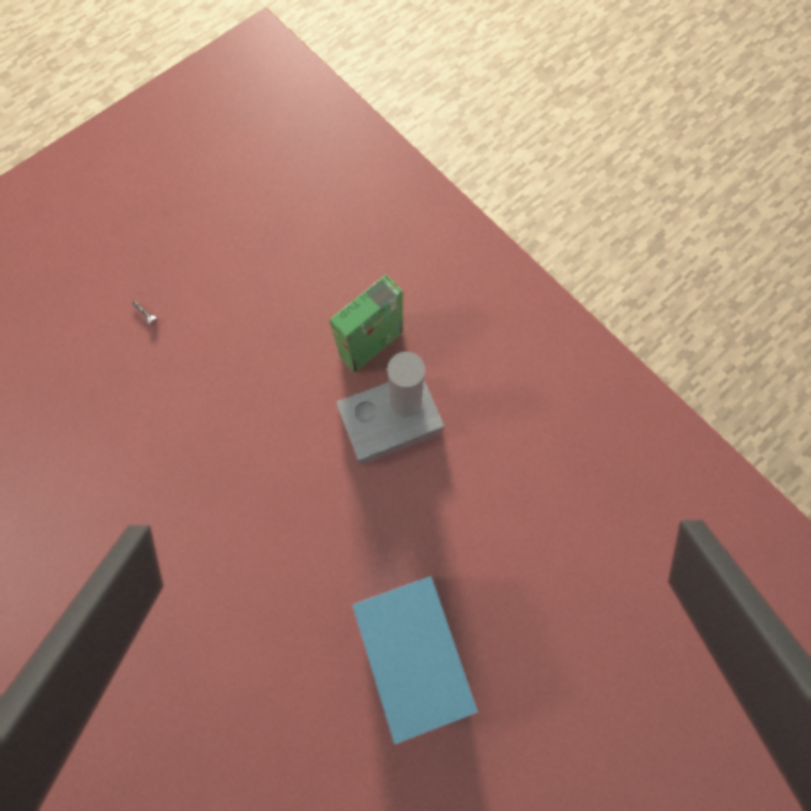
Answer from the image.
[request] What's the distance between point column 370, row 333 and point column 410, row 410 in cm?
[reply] 5.7
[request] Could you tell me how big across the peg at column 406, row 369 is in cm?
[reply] 2.1
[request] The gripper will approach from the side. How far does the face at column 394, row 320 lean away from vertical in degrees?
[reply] 0
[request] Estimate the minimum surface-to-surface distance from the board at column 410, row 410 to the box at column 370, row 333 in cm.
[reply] 2.1
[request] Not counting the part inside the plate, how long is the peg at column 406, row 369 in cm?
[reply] 6.3
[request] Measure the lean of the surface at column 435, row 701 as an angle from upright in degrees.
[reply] 90
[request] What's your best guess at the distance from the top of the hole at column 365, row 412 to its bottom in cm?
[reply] 0.5
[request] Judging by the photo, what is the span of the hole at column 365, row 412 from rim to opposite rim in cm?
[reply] 1.5
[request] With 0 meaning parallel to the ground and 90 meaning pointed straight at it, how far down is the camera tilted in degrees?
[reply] 73
